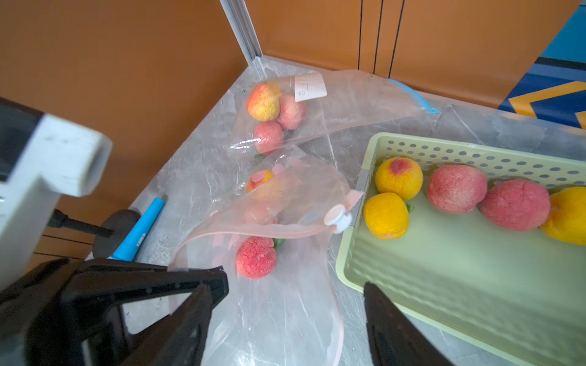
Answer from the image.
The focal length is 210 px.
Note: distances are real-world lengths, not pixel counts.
Can you estimate how far the spot at (72,17) is from the spot at (252,280)? Tell me briefly.
approx 0.514 meters
Of the spot at (189,212) and the spot at (467,295), which has the smaller depth? Answer in a sentence.
The spot at (467,295) is closer.
Find the distance between the bag @ (285,301) and the camera. Tell me briefly. Answer "can't see it" if you can't see it.
0.321 meters.
